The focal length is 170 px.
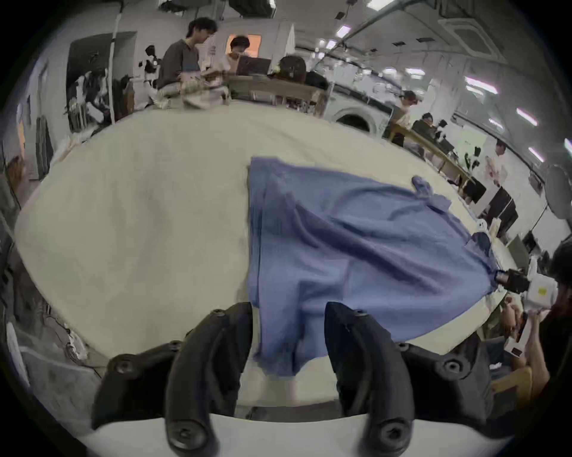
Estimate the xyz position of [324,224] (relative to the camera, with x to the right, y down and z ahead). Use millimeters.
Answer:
(42, -5, 183)

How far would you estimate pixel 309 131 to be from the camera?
490 mm

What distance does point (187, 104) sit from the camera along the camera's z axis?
0.476 meters

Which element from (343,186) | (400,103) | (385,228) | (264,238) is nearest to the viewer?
(264,238)

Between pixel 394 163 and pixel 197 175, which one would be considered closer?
pixel 197 175

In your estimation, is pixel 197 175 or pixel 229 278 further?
pixel 197 175

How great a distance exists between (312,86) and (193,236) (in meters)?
1.568

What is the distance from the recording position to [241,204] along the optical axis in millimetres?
196

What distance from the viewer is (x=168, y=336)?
9.4cm

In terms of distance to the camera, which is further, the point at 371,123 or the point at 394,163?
the point at 371,123

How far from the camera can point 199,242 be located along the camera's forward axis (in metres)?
0.151

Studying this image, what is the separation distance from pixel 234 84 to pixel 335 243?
1634 mm

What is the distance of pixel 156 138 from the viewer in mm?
270

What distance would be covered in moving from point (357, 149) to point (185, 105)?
0.681 meters

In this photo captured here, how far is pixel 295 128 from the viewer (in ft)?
1.590

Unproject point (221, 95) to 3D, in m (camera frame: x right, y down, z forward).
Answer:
(-0.292, -0.601, 0.570)

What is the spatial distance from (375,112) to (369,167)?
121.2 cm

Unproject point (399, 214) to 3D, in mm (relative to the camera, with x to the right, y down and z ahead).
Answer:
(200, -26, 257)

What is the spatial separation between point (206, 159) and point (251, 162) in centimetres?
7.6

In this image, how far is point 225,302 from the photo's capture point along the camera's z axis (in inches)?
4.88

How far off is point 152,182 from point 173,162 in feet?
0.195

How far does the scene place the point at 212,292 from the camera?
126mm

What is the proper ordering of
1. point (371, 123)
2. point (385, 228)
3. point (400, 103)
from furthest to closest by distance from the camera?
point (400, 103), point (371, 123), point (385, 228)
